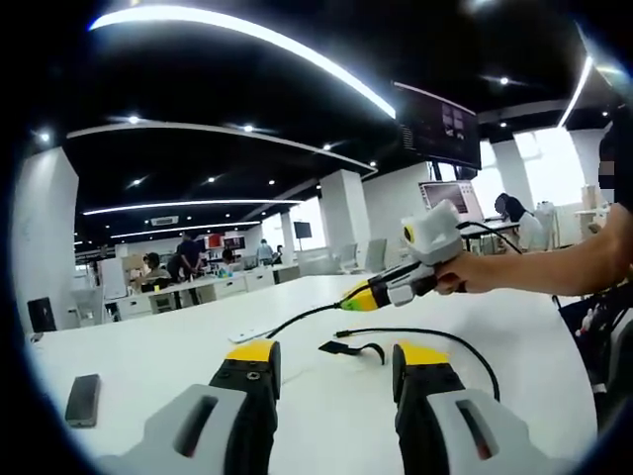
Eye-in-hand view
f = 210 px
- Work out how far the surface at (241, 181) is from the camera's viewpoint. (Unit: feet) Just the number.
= 14.6
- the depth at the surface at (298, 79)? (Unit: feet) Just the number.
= 6.4
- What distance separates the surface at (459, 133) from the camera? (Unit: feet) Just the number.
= 2.6
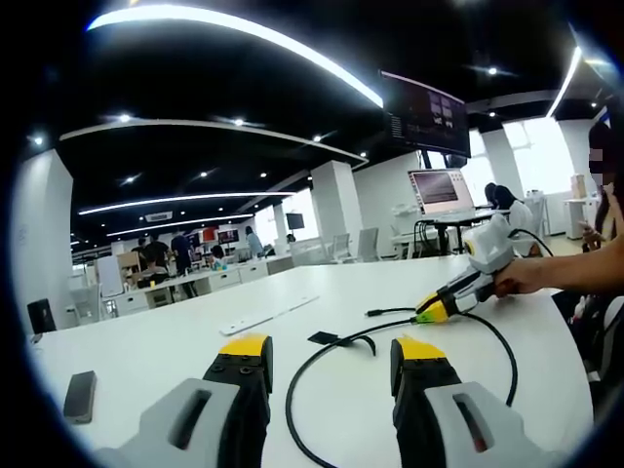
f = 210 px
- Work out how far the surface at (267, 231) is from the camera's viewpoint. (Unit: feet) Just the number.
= 19.2
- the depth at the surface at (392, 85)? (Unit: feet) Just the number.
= 2.1
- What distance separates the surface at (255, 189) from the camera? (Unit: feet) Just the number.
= 18.6
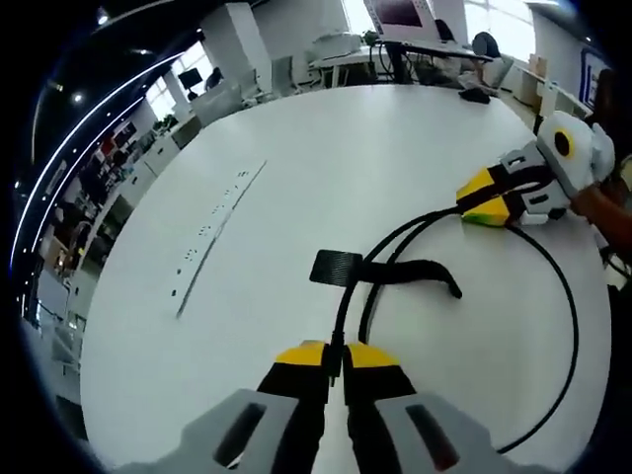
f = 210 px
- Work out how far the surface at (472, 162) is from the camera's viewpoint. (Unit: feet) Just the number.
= 0.8
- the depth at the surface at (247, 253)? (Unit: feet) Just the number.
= 0.8
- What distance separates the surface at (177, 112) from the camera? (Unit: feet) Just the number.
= 5.8
